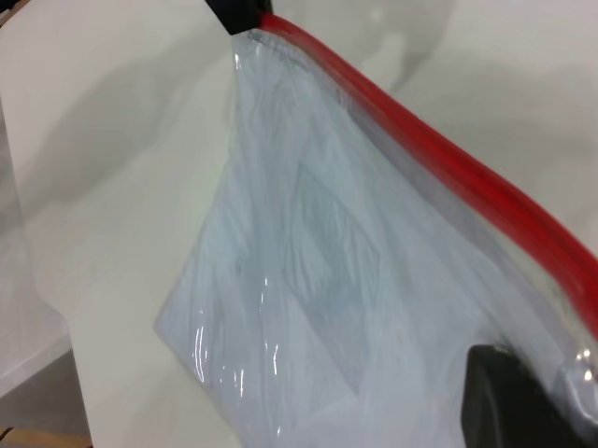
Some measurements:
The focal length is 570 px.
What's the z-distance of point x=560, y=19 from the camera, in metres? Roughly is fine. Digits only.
0.35
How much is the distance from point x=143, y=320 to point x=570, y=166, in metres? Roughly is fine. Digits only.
0.30
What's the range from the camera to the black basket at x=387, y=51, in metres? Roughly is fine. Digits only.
no black basket in view
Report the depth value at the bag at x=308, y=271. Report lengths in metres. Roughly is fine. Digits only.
0.35
